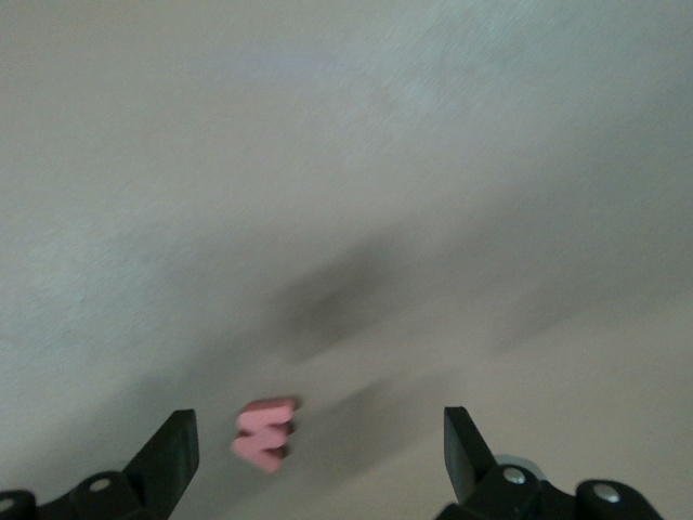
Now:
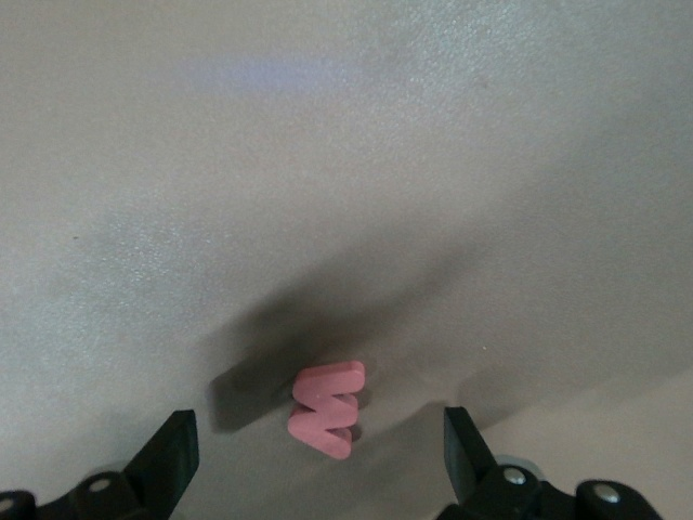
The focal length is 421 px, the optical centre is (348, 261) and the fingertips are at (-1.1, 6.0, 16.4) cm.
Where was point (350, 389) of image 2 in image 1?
[280, 420]
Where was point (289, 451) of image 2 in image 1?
[231, 466]
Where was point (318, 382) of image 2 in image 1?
[257, 415]
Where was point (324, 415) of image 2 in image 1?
[260, 439]
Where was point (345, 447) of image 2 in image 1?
[275, 463]
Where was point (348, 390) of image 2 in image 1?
[278, 421]
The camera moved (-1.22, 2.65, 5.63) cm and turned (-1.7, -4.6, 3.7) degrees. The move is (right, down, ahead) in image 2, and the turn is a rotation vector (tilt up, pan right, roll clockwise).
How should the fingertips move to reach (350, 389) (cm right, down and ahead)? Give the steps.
Match in image 1: (280, 420)
Lens distortion: small
Without the rotation = (280, 420) rotated by (1.7, 4.6, -3.7) degrees = (325, 407)
Shift in x = 325 - 350 = -25 px
Pixels from centre = 325 - 348 = -23 px
Depth = (focal length · move right - pixels from centre · move ahead) / shift = (421 · (-1.22) - (-23) · 5.63) / (-25) = (-513.62 - (-129.49)) / (-25) = -384.13 / (-25) = 15.4 cm
Right of the camera = (x - centre x) · depth / focal length = (350 - 348) · 15.4 / 421 = 0.1 cm
Down from the camera = (y - centre y) · depth / focal length = (389 - 261) · 15.4 / 421 = 4.7 cm
Offset = (right, down, depth) - fingertips = (0.1, 4.7, 15.4) - (-1.1, 6.0, 16.4) = (1.2, -1.3, -1.0) cm
Between the fingers? maybe
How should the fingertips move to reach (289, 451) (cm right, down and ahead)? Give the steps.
Match in image 1: (231, 466)
Lens distortion: small
Without the rotation = (231, 466) rotated by (1.7, 4.6, -3.7) degrees = (281, 453)
Shift in x = 281 - 289 = -8 px, too small to triangulate
Depth ≈ 16.0 cm
Right of the camera = (x - centre x) · depth / focal length = (289 - 348) · 16.0 / 421 = -2.2 cm
Down from the camera = (y - centre y) · depth / focal length = (451 - 261) · 16.0 / 421 = 7.2 cm
Offset = (right, down, depth) - fingertips = (-2.2, 7.2, 16.0) - (-1.1, 6.0, 16.4) = (-1.1, 1.2, -0.4) cm
Between the fingers? maybe
